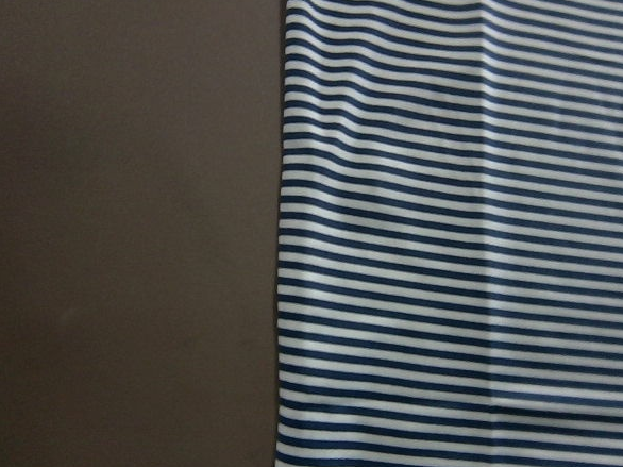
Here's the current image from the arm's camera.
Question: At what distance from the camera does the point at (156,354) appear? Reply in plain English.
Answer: Seen from the camera, the point at (156,354) lies at a depth of 179 millimeters.

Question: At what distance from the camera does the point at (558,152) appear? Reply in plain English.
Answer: Seen from the camera, the point at (558,152) lies at a depth of 215 millimeters.

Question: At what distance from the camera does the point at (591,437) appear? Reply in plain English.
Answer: Seen from the camera, the point at (591,437) lies at a depth of 195 millimeters.

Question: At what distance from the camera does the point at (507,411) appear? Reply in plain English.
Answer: Seen from the camera, the point at (507,411) lies at a depth of 192 millimeters.

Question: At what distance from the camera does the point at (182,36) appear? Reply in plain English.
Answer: Seen from the camera, the point at (182,36) lies at a depth of 197 millimeters.

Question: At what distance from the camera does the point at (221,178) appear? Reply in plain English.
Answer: Seen from the camera, the point at (221,178) lies at a depth of 192 millimeters.

